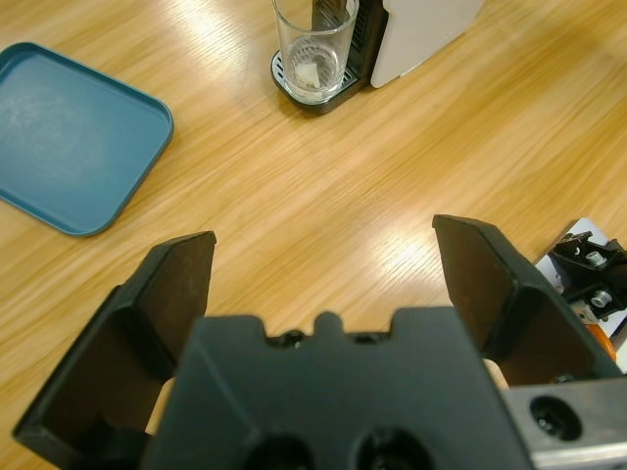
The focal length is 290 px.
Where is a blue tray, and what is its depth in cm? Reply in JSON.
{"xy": [68, 137], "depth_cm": 31.2}
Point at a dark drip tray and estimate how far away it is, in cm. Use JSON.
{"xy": [318, 106], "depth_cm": 32.1}
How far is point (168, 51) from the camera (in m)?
0.344
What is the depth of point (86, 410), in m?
0.060
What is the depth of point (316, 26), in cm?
30.2
